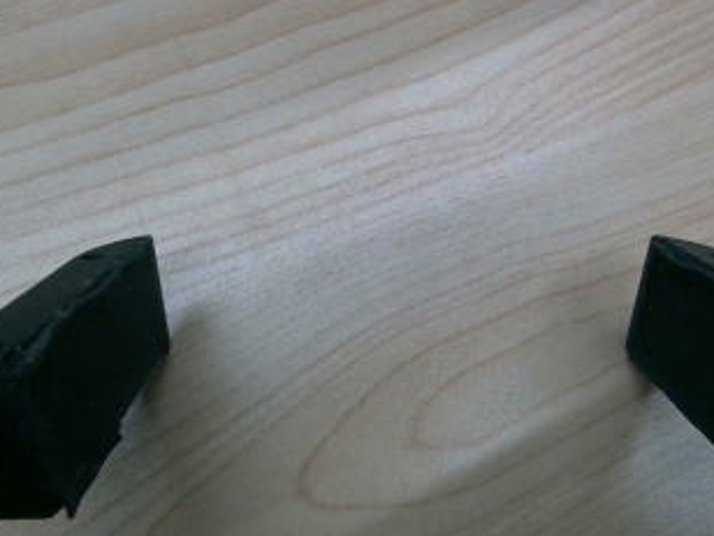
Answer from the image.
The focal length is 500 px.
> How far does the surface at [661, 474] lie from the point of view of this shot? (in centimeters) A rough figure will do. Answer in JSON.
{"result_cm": 9}
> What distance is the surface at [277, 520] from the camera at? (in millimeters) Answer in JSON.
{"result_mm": 86}
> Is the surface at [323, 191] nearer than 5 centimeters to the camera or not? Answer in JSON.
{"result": false}
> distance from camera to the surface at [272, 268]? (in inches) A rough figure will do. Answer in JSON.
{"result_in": 4}
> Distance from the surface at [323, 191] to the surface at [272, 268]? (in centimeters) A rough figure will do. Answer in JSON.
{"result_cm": 2}
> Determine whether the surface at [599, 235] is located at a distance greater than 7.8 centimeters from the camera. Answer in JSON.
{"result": true}
